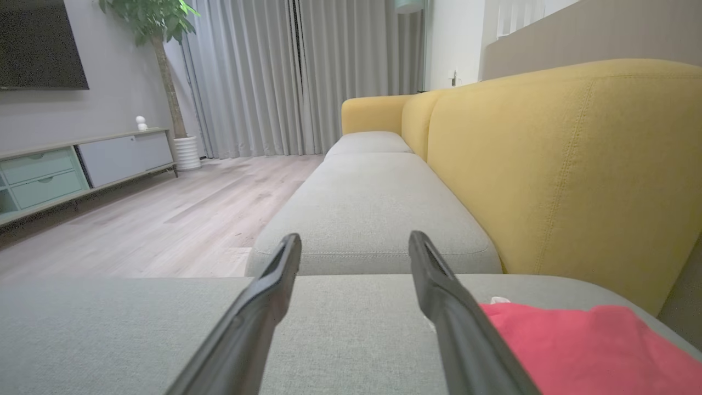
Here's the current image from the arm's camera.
The spot at (216, 30): more than 2 m from the lens or not? -> yes
Give the depth of the cabinet at pixel (81, 164) relative to the camera. In metres, please. Reply in plain English. -> I'd estimate 1.81 m.
What is the depth value of the potted plant at pixel (159, 33) (metres)? Reply in plain English. -> Roughly 2.60 m.
